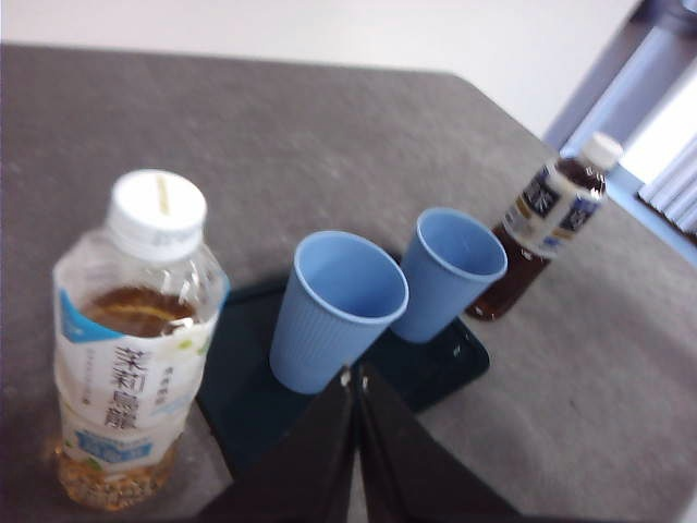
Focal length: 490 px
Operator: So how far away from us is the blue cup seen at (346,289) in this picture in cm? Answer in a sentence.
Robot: The range from the camera to the blue cup seen at (346,289) is 38.6 cm.
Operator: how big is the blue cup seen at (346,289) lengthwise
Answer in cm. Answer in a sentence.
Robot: The longest side of the blue cup seen at (346,289) is approximately 12.0 cm.
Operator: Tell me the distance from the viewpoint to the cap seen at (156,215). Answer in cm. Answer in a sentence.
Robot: The distance between the lens and the cap seen at (156,215) is 16.6 cm.
